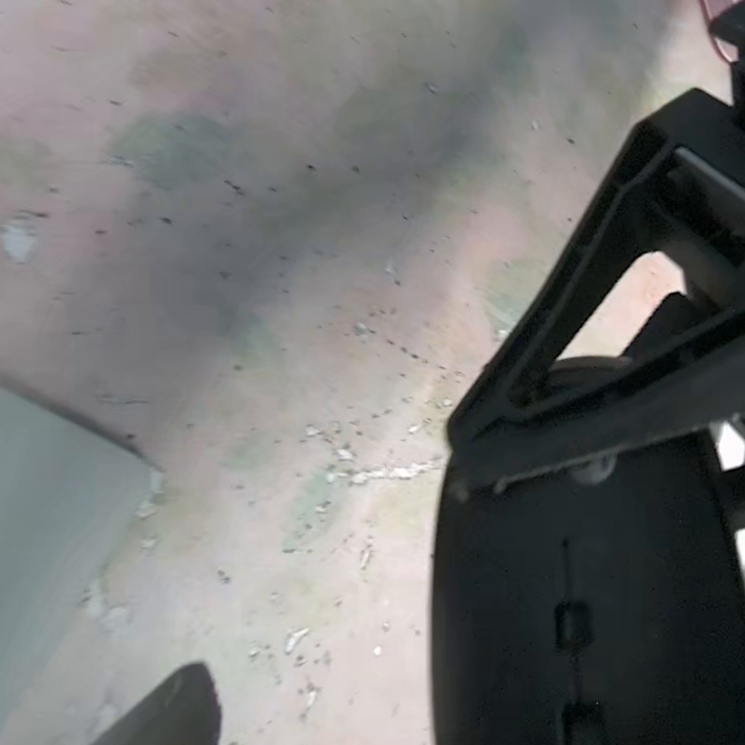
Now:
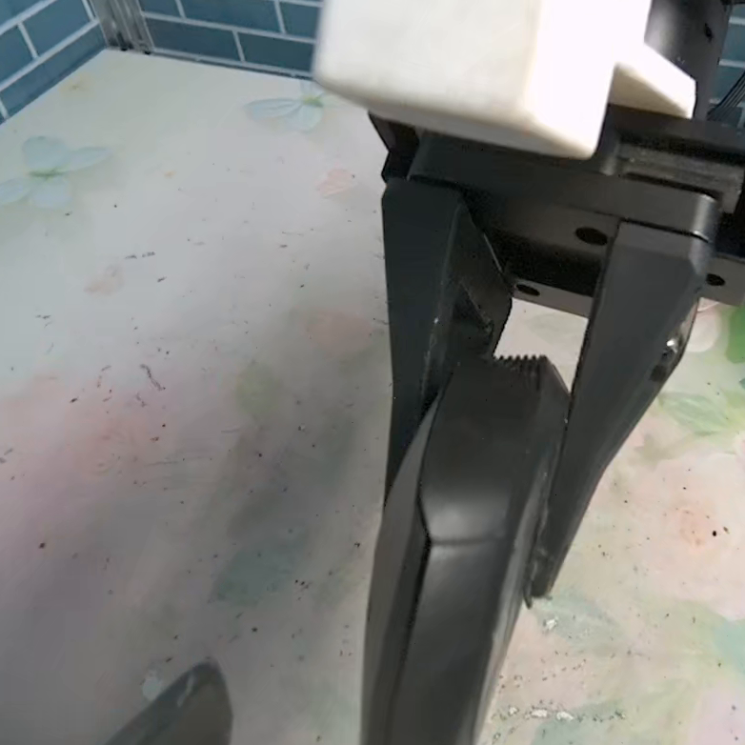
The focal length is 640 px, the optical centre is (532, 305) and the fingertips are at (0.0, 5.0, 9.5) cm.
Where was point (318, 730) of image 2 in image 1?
[238, 359]
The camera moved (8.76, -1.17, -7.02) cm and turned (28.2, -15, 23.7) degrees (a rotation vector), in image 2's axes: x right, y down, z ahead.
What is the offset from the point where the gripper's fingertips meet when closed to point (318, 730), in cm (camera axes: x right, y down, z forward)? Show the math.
In image 1: (238, 359)
Lens distortion: small
Without the rotation = (238, 359) rotated by (-28.2, 15, -23.7) degrees = (502, 798)
Shift in x = 502 - 318 = 184 px
Pixels from centre = 502 - 532 = -30 px
Depth = (focal length × move right - pixels from centre × move ahead) / shift = (640 × 8.76 - (-30) × (-7.02)) / 184 = (5606.4 - 210.6) / 184 = 5395.8 / 184 = 29.3 cm
Right of the camera ≈ -9.7 cm
Down from the camera ≈ 18.1 cm
Offset = (right, down, depth) - fingertips = (-9.7, 18.1, 29.3) - (0.0, 5.0, 9.5) = (-9.7, 13.1, 19.8) cm
If I closed now, would that point be between the fingertips? no
